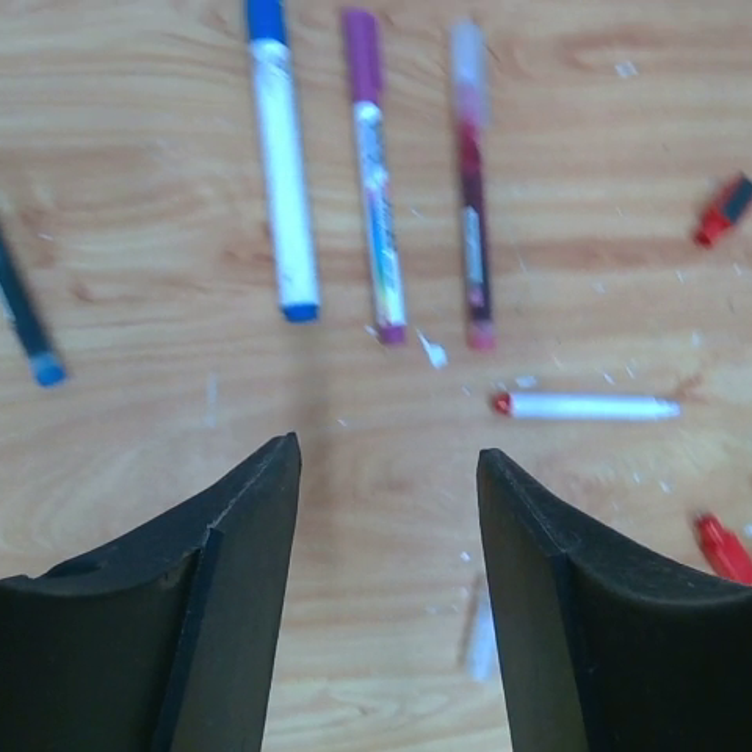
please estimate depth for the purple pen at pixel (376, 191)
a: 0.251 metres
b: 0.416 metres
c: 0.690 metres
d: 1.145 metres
a
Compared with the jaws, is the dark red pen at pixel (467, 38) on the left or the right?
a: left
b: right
b
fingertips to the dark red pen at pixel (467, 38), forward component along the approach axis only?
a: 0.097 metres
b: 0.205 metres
b
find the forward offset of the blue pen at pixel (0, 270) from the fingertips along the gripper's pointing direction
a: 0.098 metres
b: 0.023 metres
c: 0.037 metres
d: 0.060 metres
a
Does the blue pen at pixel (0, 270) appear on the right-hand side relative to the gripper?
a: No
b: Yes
a
